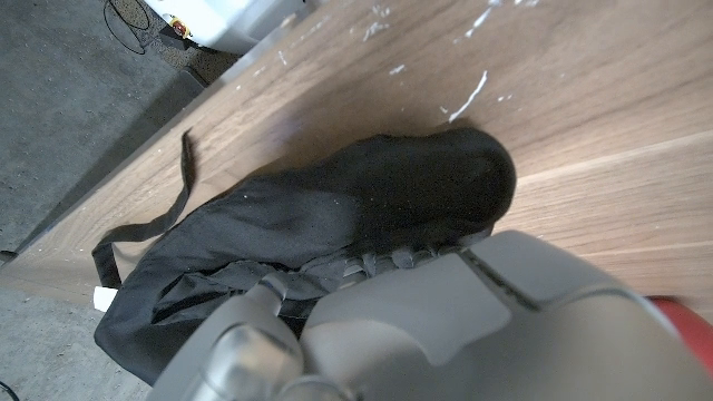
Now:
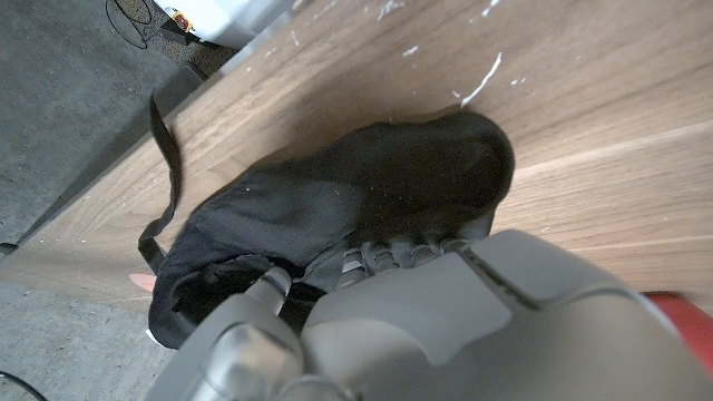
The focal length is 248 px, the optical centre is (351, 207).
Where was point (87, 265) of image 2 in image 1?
[86, 273]
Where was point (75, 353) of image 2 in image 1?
[75, 359]
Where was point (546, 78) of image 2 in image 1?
[532, 95]
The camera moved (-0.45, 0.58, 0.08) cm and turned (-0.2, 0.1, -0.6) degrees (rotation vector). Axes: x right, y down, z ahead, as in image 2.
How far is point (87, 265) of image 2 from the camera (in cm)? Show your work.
In image 1: (86, 273)
Lens distortion: small
With the camera's turn undone = (86, 273) rotated by (0.2, -0.1, 0.6) degrees = (85, 269)
Shift in y = 269 − 265 = 4 px, too small to triangulate
Estimated depth ≈ 40.5 cm
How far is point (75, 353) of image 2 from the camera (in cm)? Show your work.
In image 1: (75, 359)
Lens distortion: small, but non-square pixels can throw off triangulation
Estimated depth ≈ 71.5 cm
